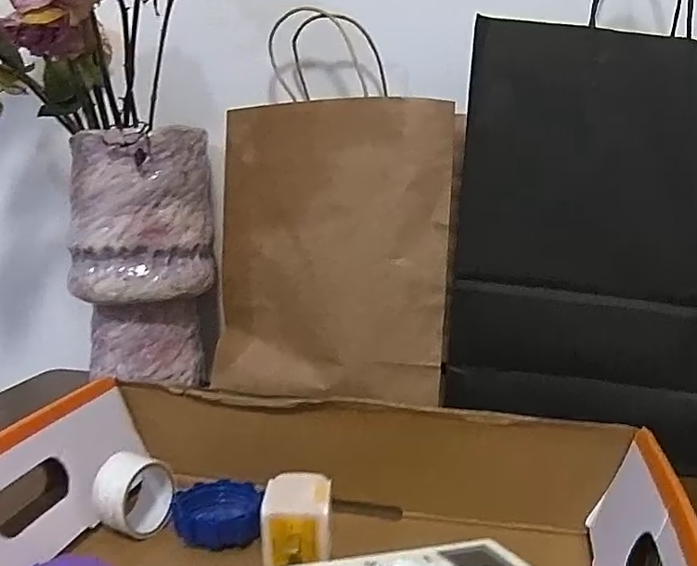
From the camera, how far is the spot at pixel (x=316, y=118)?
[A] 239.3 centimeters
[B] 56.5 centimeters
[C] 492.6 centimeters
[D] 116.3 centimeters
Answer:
B
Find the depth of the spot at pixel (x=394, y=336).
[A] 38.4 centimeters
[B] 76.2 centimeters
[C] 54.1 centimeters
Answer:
C
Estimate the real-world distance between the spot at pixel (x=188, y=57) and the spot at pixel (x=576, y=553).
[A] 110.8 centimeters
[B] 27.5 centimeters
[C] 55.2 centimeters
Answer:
C
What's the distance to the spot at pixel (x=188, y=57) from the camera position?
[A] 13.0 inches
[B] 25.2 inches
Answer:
B
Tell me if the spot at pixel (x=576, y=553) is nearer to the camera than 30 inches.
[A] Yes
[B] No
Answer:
A
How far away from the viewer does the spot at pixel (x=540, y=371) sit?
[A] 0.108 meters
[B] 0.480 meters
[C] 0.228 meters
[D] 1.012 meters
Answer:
B
